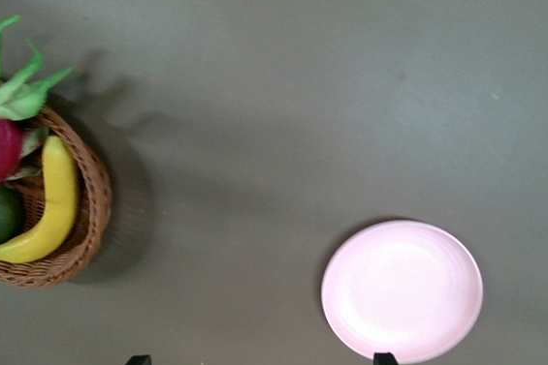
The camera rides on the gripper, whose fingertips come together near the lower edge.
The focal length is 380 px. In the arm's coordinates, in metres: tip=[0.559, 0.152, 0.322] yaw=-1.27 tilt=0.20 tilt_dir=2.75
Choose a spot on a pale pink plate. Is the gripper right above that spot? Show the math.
Pale pink plate: pixel (402, 288)
Going straight down, the gripper lands at: (310, 203)
Offset right in the image ≈ 0.119 m
Offset up in the image ≈ -0.109 m
Image right, in the arm's axes = (cos(yaw), sin(yaw)) = (cos(-1.27), sin(-1.27)) = (0.296, -0.955)
Image up, in the arm's axes = (-sin(yaw), cos(yaw)) = (0.955, 0.296)
Move = offset right × image right + offset up × image up = 0.119 × (0.296, -0.955) + (-0.109) × (0.955, 0.296) = (-0.069, -0.146) m
New position = tip + move = (0.559, 0.152) + (-0.069, -0.146) = (0.490, 0.006) m
Distance to move = √((-0.069)² + (-0.146)²) = 0.161 m
Lined up (within 0.02 m)? 0.161 ≥ 0.02, so no
